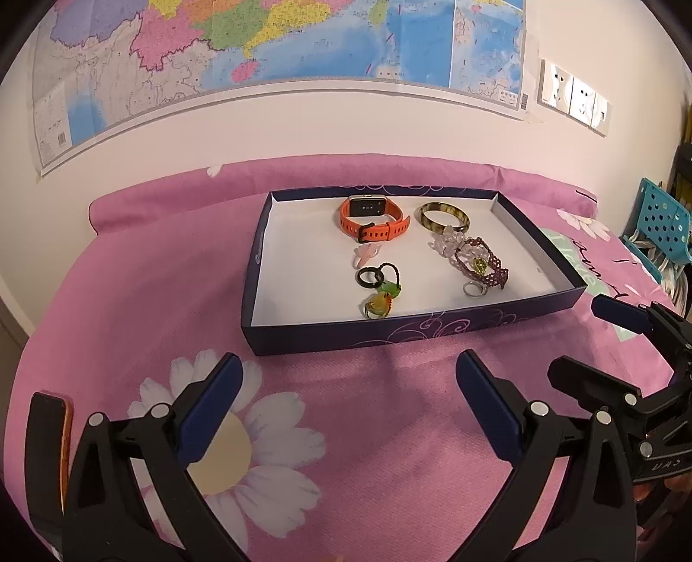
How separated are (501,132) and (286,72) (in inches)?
13.27

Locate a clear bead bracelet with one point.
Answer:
[448,242]

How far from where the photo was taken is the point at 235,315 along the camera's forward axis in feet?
0.614

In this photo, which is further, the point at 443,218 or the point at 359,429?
the point at 443,218

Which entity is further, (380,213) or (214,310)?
(380,213)

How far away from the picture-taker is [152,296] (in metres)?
0.194

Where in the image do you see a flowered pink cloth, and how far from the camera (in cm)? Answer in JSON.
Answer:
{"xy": [303, 432], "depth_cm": 13.0}

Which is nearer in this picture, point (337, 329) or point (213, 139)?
point (337, 329)

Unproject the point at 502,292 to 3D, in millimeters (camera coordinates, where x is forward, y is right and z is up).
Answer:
(213, 140, -12)

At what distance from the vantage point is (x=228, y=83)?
0.250 m

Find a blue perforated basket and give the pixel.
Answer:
(662, 225)

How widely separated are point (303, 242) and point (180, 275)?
125 millimetres

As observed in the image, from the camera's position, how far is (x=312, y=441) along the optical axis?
0.126 m

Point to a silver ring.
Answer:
(474, 288)

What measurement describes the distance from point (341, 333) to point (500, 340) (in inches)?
4.85

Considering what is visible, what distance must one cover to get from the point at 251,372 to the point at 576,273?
29.7 cm

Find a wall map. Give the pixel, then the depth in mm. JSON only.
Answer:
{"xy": [260, 65], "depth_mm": 242}

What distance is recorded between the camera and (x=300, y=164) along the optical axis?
1.089 ft

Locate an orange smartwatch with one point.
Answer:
(372, 218)

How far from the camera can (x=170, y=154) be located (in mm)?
297

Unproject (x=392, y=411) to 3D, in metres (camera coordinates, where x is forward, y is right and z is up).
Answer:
(0.141, 0.026, -0.078)

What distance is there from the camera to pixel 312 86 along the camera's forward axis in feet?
0.899

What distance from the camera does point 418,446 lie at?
0.124 metres
